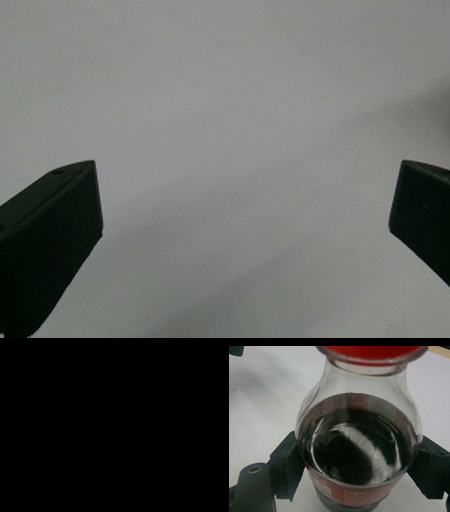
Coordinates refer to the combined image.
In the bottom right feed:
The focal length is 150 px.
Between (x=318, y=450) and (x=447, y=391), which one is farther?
(x=447, y=391)

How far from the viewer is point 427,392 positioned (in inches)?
10.66

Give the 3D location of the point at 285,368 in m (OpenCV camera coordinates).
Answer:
(-0.117, -0.130, 0.322)

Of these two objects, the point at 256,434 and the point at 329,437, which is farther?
the point at 256,434

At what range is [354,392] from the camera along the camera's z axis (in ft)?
0.198

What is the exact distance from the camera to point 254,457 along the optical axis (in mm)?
194

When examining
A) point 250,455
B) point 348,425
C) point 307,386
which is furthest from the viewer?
point 307,386

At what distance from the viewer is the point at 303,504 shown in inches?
6.28

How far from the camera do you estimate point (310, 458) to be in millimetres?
70

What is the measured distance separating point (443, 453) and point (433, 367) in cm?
32.5

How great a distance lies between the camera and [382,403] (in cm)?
6.2

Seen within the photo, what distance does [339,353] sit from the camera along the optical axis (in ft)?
0.158

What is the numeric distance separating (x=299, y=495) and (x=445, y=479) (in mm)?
142

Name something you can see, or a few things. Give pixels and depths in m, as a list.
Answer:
- bottle (357, 446): 0.065 m
- red label (345, 489): 0.069 m

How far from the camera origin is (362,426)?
6.4cm

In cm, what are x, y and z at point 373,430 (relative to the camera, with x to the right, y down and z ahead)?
(1.5, 0.1, 6.4)

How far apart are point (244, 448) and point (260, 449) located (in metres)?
0.022
